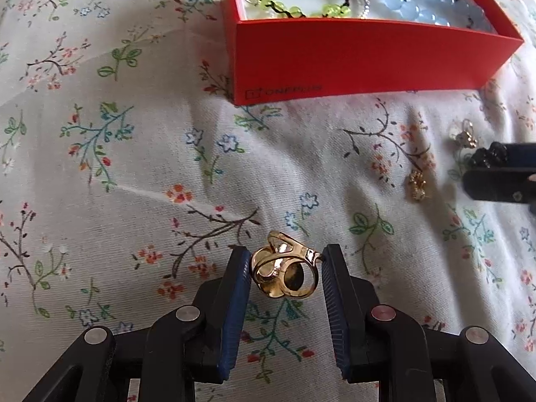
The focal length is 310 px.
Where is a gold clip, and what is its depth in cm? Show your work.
Position in the image: (276, 269)
Opposite edges: (254, 252), (316, 287)
Apparent span = sqrt((316 - 254)^2 + (287 - 252)^2) = 71 px
Real span: about 2.7 cm
Depth = focal length * real span / apparent span = 310 * 2.7 / 71 = 11.8 cm
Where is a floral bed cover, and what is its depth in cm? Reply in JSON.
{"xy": [112, 174], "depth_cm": 13.1}
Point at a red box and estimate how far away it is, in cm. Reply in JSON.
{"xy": [279, 59], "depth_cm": 13.0}
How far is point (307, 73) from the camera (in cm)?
14.4
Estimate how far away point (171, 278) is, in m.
0.12
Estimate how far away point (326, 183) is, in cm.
14.9
